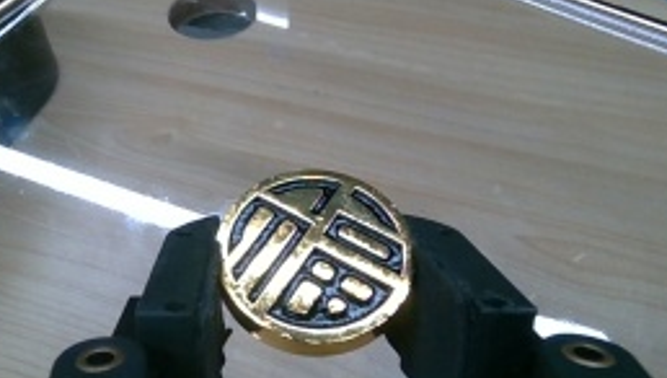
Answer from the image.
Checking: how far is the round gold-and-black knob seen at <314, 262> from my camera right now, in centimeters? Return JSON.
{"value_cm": 9.1}
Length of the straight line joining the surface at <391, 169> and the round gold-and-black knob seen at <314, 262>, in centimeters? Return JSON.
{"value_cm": 16.3}
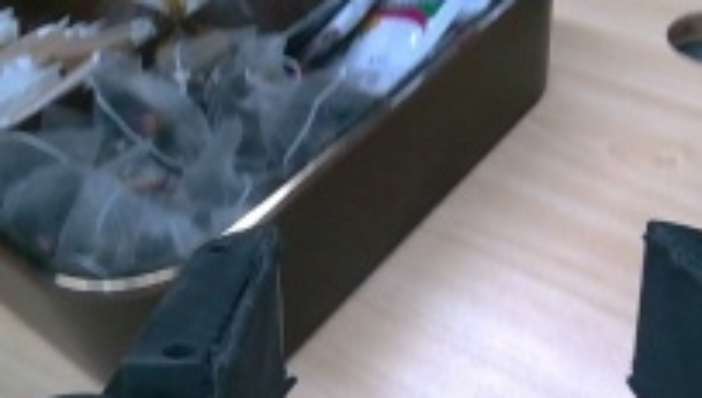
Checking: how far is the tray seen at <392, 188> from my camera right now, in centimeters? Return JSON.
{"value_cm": 27.0}
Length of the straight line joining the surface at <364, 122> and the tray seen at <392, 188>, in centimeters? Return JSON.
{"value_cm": 3.3}
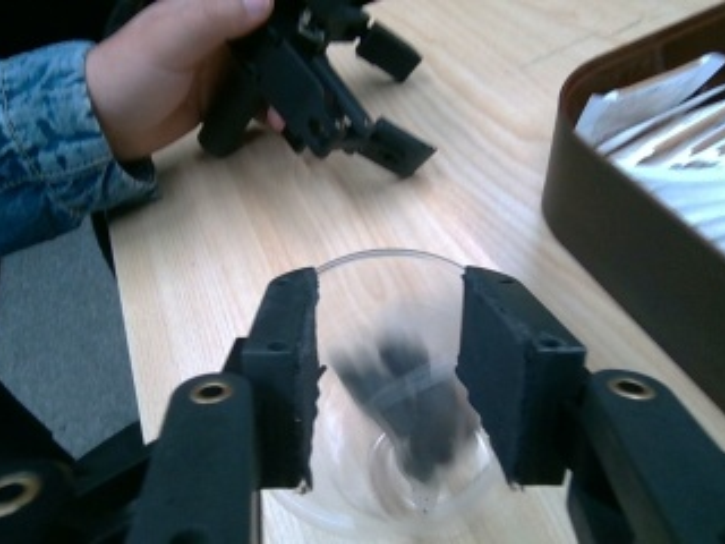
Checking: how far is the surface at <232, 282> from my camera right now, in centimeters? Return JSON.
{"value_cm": 26.4}
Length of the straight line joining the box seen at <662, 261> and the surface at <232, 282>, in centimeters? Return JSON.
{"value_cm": 19.7}
